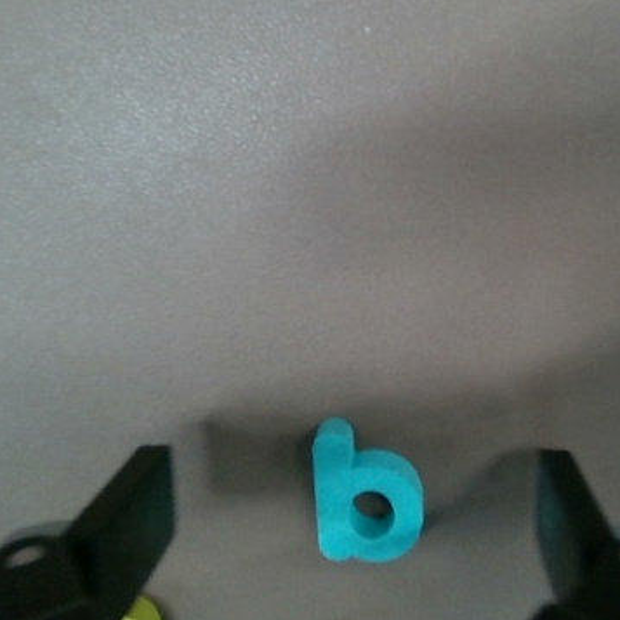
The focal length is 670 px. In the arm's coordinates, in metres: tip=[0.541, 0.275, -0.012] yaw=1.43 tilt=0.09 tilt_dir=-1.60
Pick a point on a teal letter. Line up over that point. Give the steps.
Teal letter: pixel (344, 473)
Going straight down, the gripper lands at: (361, 469)
Gap right in the picture ≈ -0.001 m
Gap up in the picture ≈ 0.007 m
Picture right, in the arm's axes = (cos(yaw), sin(yaw)) = (cos(1.43), sin(1.43)) = (0.140, 0.990)
Picture up, in the arm's axes = (-sin(yaw), cos(yaw)) = (-0.990, 0.140)
Move = gap right × picture right + gap up × picture up = -0.001 × (0.140, 0.990) + 0.007 × (-0.990, 0.140) = (-0.007, 0.000) m
Goal = tip + move = (0.541, 0.275) + (-0.007, 0.000) = (0.534, 0.275) m
Distance to move = √((-0.007)² + 0.000²) = 0.007 m
Already lined up (within 0.02 m)? 0.007 < 0.02, so yes
